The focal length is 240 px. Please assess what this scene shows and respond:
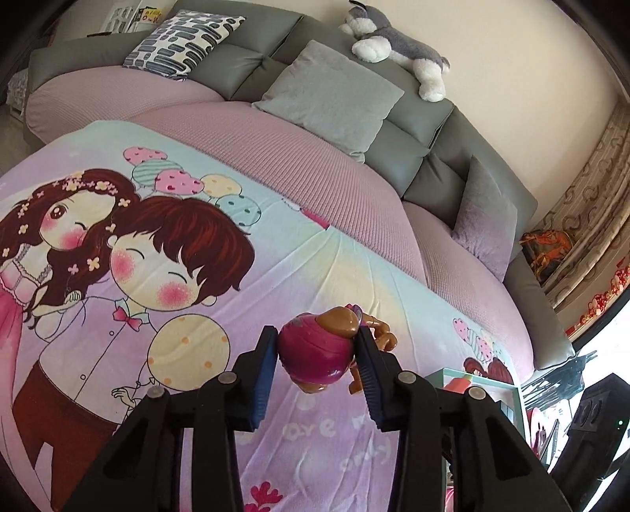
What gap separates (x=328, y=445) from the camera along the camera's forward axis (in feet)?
0.526

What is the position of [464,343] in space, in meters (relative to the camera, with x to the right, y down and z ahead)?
(0.268, 0.128, 0.356)

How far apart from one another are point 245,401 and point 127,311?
144 millimetres

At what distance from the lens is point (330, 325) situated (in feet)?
0.358

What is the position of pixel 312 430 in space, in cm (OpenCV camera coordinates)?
(-0.1, 12.7, 16.3)

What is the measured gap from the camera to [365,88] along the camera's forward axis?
0.634 m

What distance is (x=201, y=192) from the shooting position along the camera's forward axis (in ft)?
0.846

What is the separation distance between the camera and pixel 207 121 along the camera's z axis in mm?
414

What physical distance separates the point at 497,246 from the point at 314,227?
880 millimetres

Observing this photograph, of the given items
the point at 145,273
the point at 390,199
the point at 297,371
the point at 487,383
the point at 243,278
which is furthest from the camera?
the point at 390,199

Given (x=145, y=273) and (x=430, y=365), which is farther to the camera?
(x=430, y=365)

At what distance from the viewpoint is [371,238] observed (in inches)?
17.47

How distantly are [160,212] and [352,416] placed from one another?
0.892 ft

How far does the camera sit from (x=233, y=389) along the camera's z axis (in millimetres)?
70

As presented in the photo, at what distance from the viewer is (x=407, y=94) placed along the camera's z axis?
2.350ft

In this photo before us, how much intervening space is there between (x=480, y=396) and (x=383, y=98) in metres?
0.909

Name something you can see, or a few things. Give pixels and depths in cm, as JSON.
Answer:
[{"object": "cartoon bedsheet", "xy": [190, 256], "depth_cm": 20.0}]

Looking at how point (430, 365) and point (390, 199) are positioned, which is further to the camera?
point (390, 199)
